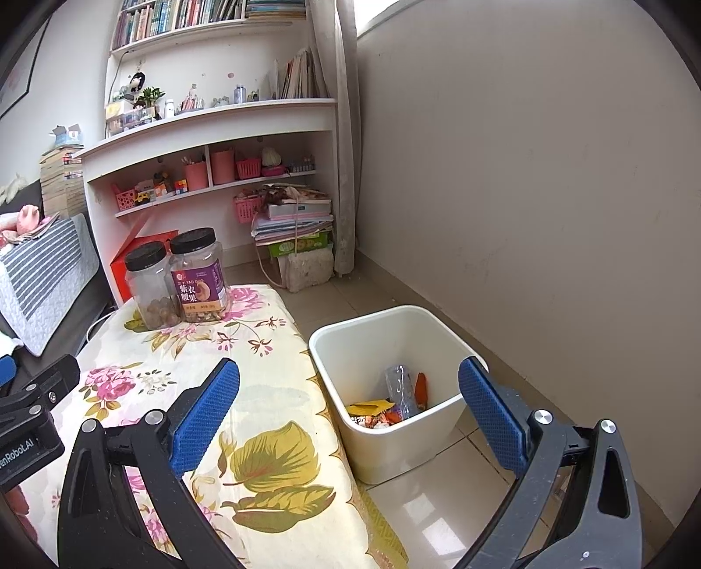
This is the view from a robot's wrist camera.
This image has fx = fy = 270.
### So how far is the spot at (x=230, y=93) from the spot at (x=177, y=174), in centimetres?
About 47.0 cm.

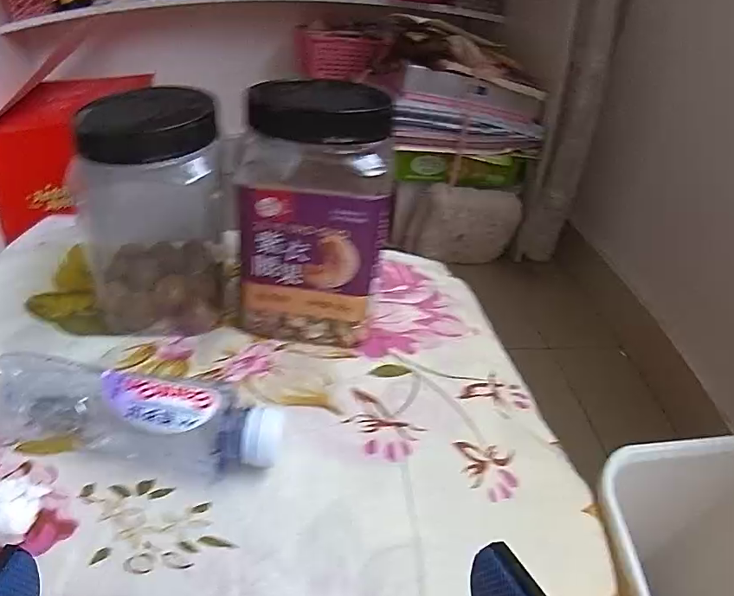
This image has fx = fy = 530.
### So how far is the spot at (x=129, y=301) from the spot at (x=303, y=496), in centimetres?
About 18.1 cm.

